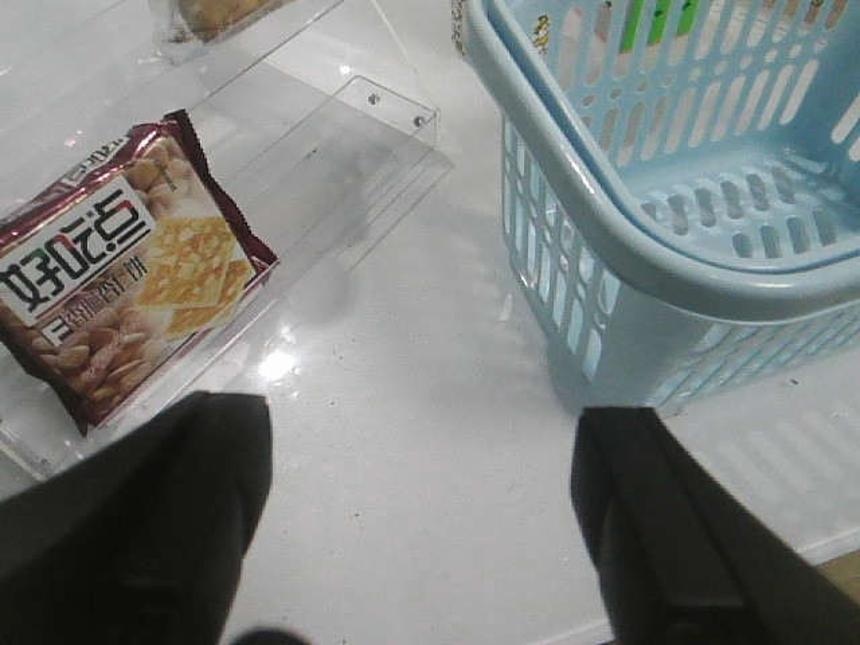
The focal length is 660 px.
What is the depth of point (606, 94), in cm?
41.1
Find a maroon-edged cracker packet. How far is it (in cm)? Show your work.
Pixel: (132, 255)
Endpoints: (11, 349), (225, 193)
Apparent size = √((225 - 11)² + (349 - 193)²) = 265 px
Physical size ≈ 13.6 cm
Depth = focal length · physical size / apparent size = 660 · 13.6 / 265 = 33.9 cm
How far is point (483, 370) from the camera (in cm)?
40.7
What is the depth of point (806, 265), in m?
0.22
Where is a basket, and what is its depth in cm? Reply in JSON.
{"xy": [681, 135], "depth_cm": 46.4}
